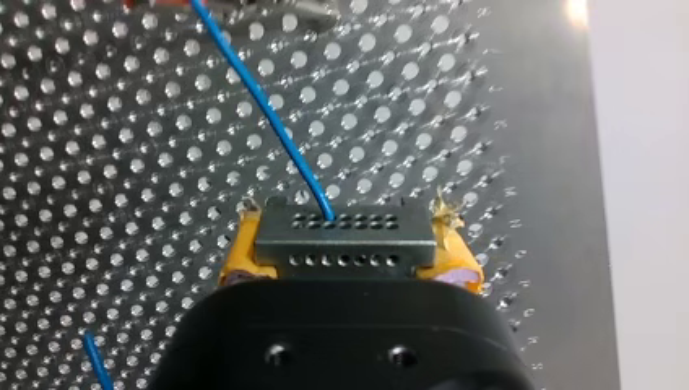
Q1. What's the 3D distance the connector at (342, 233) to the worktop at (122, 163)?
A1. 24.4cm.

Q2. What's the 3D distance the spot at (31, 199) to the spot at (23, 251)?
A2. 4.2cm.

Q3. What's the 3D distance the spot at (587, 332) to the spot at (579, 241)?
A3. 6.2cm.

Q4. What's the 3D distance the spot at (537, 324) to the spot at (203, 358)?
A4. 27.9cm.

